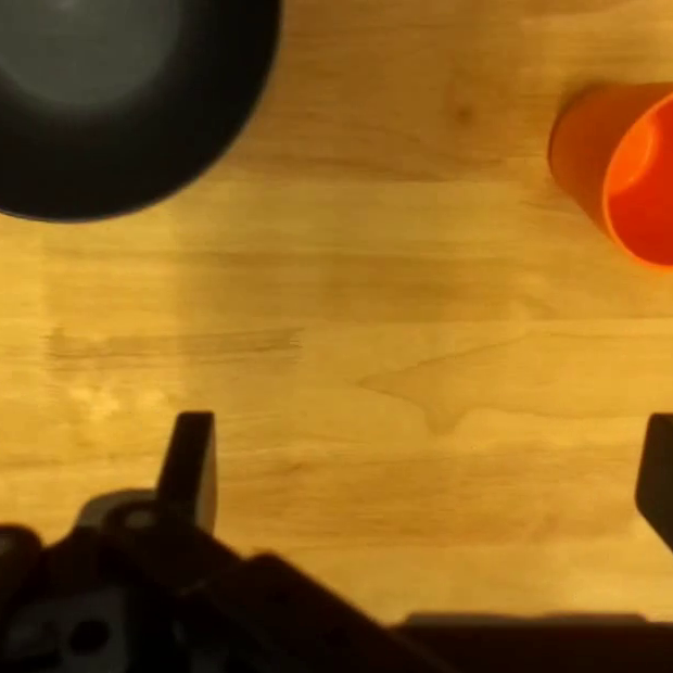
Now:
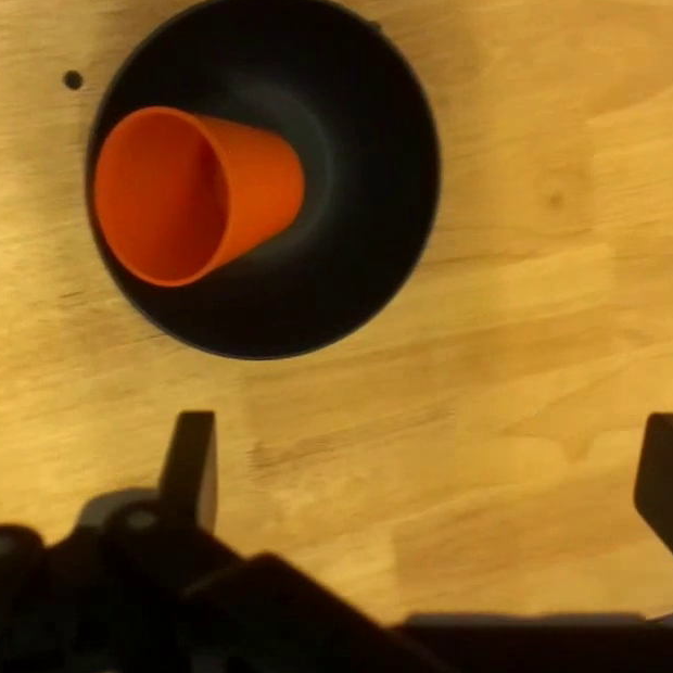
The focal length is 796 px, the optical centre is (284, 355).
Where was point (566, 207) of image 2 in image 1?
[476, 126]
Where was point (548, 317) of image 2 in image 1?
[432, 258]
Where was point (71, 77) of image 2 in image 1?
out of view
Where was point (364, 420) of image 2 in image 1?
[190, 331]
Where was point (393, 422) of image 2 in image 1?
[225, 341]
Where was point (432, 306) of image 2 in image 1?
[290, 212]
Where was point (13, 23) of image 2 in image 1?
out of view
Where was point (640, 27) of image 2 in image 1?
out of view
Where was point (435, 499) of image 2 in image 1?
[265, 441]
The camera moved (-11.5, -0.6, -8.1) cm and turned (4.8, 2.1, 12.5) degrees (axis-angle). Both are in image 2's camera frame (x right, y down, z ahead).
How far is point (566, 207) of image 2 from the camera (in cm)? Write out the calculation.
Same point in image 1: (476, 126)
Lens distortion: small
Corrected for the turn = (476, 126) rotated by (-4.8, -2.1, -12.5) degrees = (396, 166)
Parallax in x = 396 − 566 = -170 px
Pixels from centre = 396 − 284 = 112 px
Depth = (focal length × move right − pixels from centre × move ahead) / parallax = (796 × (-11.5) − 112 × (-8.1)) / (-170) = (-9154 − (-907.2)) / (-170) = -8246.8 / (-170) = 48.5 cm
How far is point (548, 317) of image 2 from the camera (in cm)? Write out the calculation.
Same point in image 1: (432, 258)
Lens distortion: small
Corrected for the turn = (432, 258) rotated by (-4.8, -2.1, -12.5) degrees = (384, 299)
Parallax in x = 384 − 548 = -164 px
Pixels from centre = 384 − 284 = 100 px
Depth = (focal length × move right − pixels from centre × move ahead) / parallax = (796 × (-11.5) − 100 × (-8.1)) / (-164) = (-9154 − (-810)) / (-164) = -8344 / (-164) = 50.9 cm
